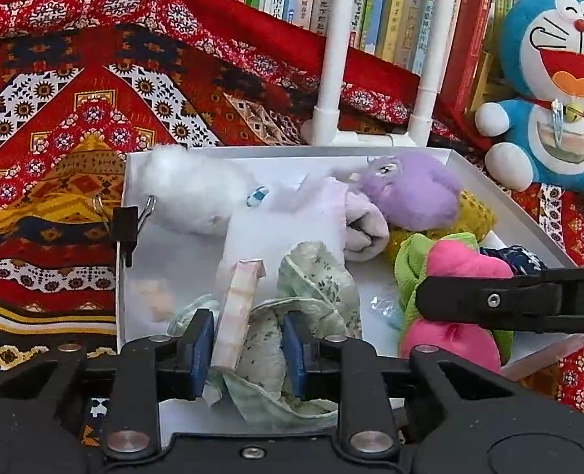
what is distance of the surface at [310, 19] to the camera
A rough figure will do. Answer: Approximately 35cm.
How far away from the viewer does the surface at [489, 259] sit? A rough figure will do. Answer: Roughly 18cm from the viewpoint.
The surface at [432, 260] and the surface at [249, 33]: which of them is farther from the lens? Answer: It would be the surface at [249, 33].
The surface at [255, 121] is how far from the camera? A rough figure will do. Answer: Maybe 38cm.
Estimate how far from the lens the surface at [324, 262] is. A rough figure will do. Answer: It's roughly 18cm from the lens.
